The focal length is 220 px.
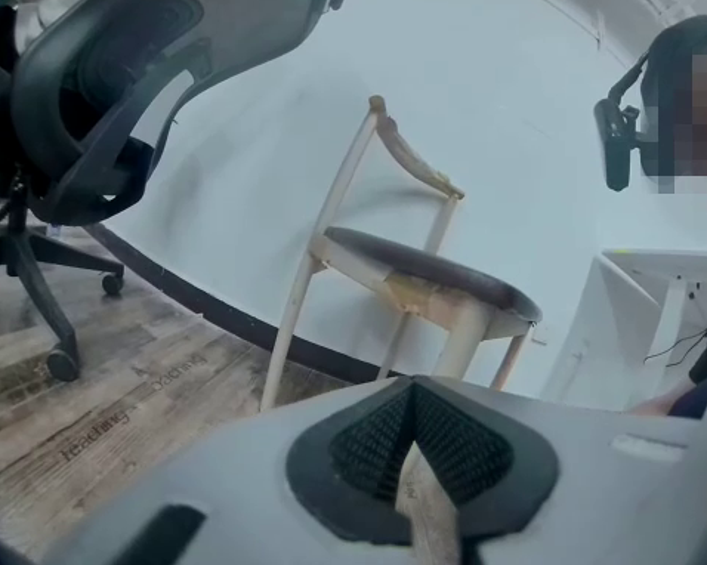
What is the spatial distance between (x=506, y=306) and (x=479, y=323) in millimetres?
27

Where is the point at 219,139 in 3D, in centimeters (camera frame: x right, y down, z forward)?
(-47.4, -46.7, 65.2)

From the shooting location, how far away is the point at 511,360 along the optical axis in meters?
0.39

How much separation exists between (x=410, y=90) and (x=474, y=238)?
541 millimetres

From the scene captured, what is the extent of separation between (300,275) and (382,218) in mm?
336

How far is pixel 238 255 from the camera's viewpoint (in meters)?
0.68

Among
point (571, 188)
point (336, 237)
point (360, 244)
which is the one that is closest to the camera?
point (360, 244)

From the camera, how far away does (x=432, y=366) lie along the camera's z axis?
0.66 metres

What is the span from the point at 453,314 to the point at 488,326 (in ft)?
0.11

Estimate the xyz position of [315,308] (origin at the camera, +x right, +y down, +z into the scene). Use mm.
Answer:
(-112, 76, 669)

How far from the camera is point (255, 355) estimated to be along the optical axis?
0.65m

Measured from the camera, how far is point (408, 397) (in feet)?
0.33

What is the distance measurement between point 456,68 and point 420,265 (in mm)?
873

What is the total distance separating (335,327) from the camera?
26.38 inches

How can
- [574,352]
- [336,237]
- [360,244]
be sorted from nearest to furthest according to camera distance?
[360,244]
[336,237]
[574,352]

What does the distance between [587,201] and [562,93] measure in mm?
505

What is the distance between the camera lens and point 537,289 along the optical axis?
60.5 centimetres

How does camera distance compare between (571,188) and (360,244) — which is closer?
(360,244)

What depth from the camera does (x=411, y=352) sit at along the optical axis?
665mm

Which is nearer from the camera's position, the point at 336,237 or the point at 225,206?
the point at 336,237

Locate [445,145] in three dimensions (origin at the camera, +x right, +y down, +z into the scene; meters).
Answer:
(0.273, -0.433, 0.587)

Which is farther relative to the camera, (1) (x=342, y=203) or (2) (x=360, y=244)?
(1) (x=342, y=203)

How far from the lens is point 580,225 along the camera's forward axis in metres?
0.56
